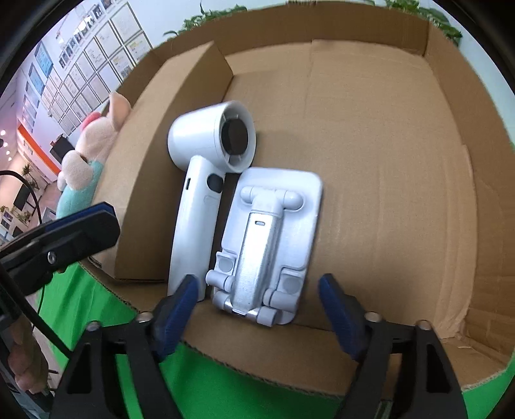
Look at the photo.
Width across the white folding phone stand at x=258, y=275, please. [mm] Somewhere near 70 millimetres.
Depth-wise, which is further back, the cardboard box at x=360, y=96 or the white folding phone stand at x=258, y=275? The cardboard box is the more distant one.
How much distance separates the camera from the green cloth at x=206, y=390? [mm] It's 124 millimetres away.
